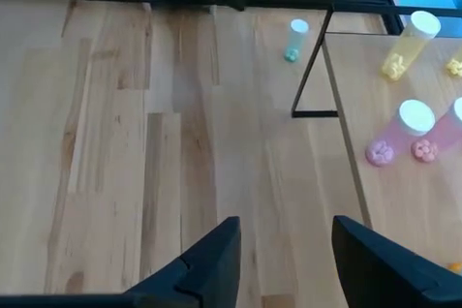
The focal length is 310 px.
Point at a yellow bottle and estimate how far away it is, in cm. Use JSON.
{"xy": [422, 28], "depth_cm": 25.9}
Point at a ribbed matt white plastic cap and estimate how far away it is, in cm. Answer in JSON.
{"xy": [415, 115], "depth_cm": 21.6}
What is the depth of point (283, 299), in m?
0.35
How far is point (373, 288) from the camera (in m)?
0.08
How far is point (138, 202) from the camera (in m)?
0.38
